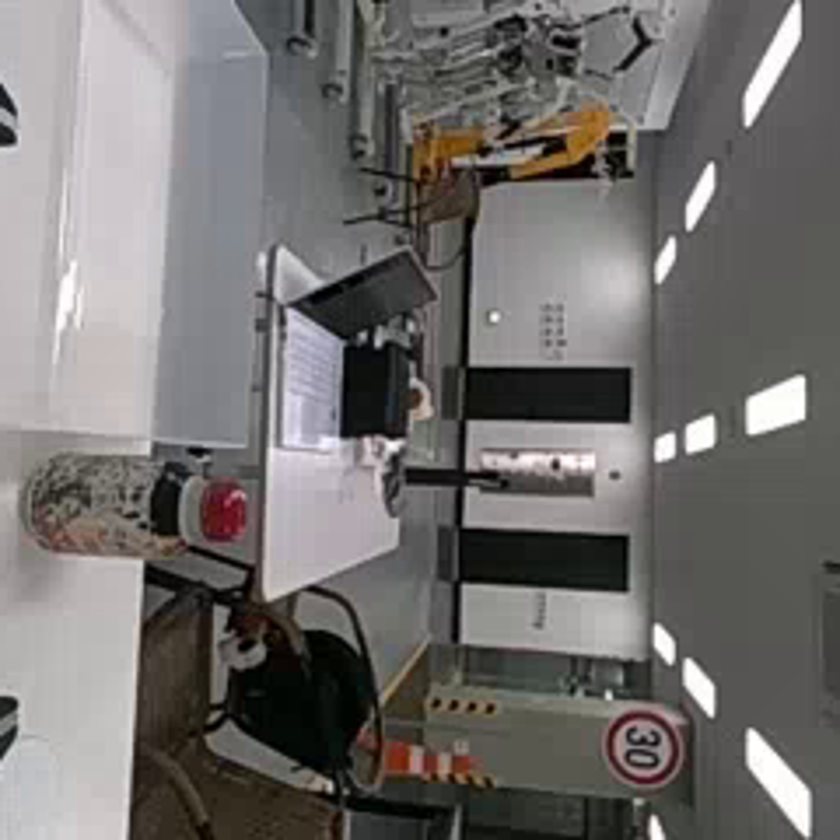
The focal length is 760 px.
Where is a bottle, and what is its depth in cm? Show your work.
Pixel: (110, 505)
Edge pixels: (21, 499), (245, 515)
Apparent size = sqrt((245 - 21)^2 + (515 - 499)^2) = 225 px
Real size: about 13.8 cm
Distance = focal length * real size / apparent size = 760 * 13.8 / 225 = 46.6 cm
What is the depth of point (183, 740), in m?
1.56
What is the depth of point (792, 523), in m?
4.28
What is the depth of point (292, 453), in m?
1.33
